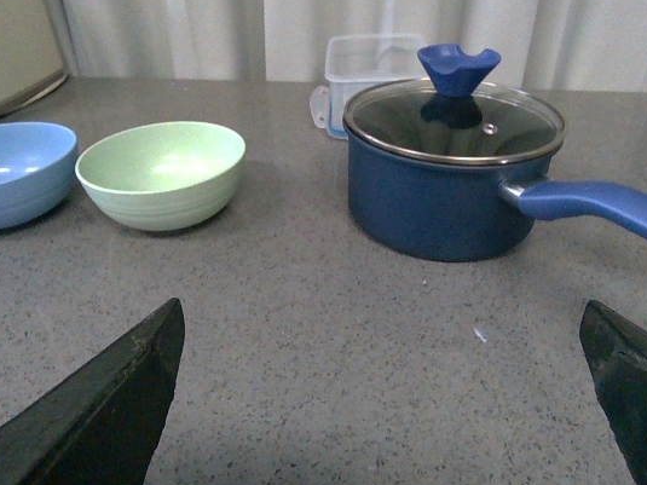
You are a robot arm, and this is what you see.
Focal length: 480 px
From the lens, the green bowl at (157, 177) is about 0.439 metres away.
Side to side, the width of the green bowl at (157, 177) is about 0.123 metres.
